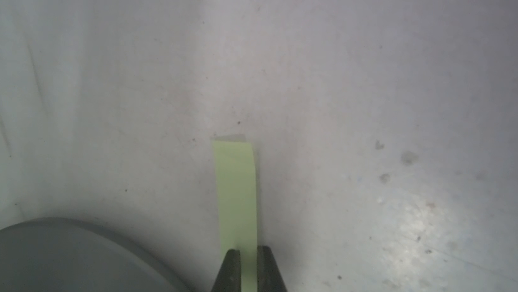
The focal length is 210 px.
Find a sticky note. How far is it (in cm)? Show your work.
Pixel: (233, 154)
Edges: (219, 225), (256, 223)
Apparent span = √((256 − 219)² + (225 − 223)²) = 37 px
True span ≈ 1.8 cm
Depth = focal length × true span ÷ apparent span = 210 × 1.8 ÷ 37 = 10.2 cm
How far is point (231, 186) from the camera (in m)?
0.095
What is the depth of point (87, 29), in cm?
10.1
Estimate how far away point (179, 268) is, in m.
0.107
